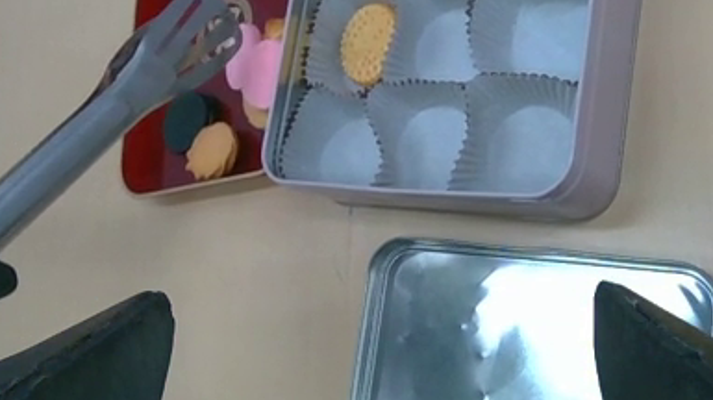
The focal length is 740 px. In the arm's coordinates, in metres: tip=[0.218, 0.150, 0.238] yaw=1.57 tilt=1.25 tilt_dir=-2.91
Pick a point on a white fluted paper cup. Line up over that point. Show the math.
White fluted paper cup: pixel (532, 21)
Where the gripper would land: (677, 374)
Error right in the image: about -0.046 m
Error up in the image: about 0.182 m
Image right, in the arm's axes = (cos(yaw), sin(yaw)) = (cos(1.57), sin(1.57)) = (0.001, 1.000)
Image up, in the arm's axes = (-sin(yaw), cos(yaw)) = (-1.000, 0.001)
Move = error right * image right + error up * image up = -0.046 * (0.001, 1.000) + 0.182 * (-1.000, 0.001) = (-0.182, -0.046) m
New position = tip + move = (0.218, 0.150) + (-0.182, -0.046) = (0.036, 0.104) m
Distance to move = sqrt((-0.182)^2 + (-0.046)^2) = 0.188 m
Already lined up (within 0.02 m)? 0.188 >= 0.02, so no
